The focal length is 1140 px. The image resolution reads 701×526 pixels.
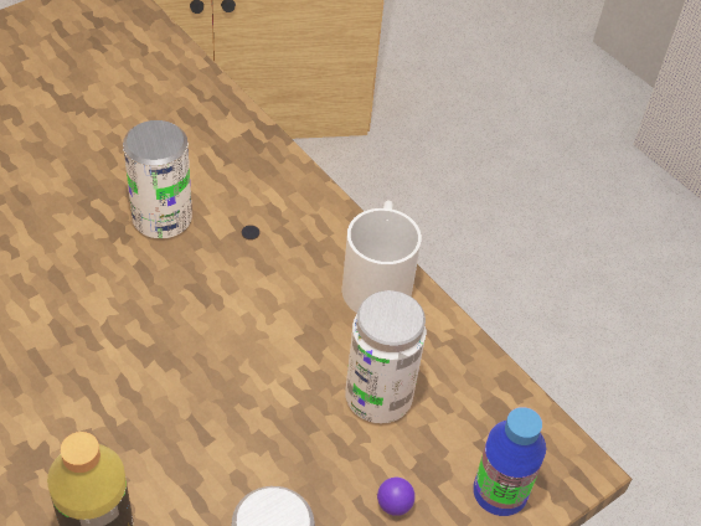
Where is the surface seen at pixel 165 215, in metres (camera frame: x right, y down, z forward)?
(-0.196, -0.051, 1.207)

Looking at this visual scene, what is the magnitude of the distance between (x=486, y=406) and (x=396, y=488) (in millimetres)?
152

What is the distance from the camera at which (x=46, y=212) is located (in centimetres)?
125.4

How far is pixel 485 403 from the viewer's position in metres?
1.13

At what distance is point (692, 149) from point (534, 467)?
159.2cm

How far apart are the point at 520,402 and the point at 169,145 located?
1.440 feet

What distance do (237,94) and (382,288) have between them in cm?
37.7

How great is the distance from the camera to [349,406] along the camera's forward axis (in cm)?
111.3

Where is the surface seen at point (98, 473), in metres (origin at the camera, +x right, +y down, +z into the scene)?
(-0.203, 0.170, 0.913)

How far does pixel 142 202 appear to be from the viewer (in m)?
1.20

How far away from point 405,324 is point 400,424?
137 millimetres

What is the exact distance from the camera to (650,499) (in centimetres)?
200.2

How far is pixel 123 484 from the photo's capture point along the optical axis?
0.94 metres

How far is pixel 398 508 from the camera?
1026 mm

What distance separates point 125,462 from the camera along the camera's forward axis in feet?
3.49

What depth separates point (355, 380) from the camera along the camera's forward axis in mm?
1071

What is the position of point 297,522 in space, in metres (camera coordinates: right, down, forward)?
(-0.042, 0.207, 0.904)
